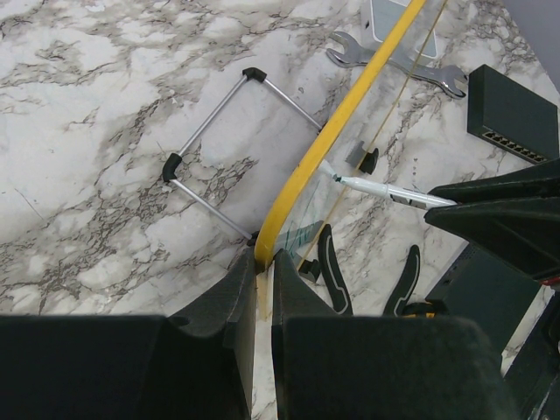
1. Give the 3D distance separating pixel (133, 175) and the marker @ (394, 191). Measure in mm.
Estimated: 214mm.
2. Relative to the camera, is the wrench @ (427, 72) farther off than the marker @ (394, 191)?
yes
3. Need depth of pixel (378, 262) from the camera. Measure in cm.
Somewhere near 37.0cm.
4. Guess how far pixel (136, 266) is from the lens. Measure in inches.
I'd estimate 11.0in.
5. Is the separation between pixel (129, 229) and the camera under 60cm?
yes
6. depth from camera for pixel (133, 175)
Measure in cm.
Approximately 29.3cm.
